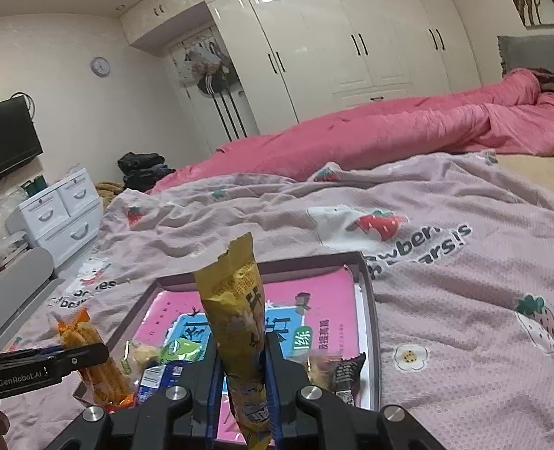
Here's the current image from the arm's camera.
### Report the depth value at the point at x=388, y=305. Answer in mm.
258 mm.

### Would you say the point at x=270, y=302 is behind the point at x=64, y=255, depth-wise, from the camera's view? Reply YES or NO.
NO.

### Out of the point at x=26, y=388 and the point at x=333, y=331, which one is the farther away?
The point at x=333, y=331.

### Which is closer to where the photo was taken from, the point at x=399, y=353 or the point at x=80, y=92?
The point at x=399, y=353.

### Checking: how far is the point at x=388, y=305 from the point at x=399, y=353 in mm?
63 mm.

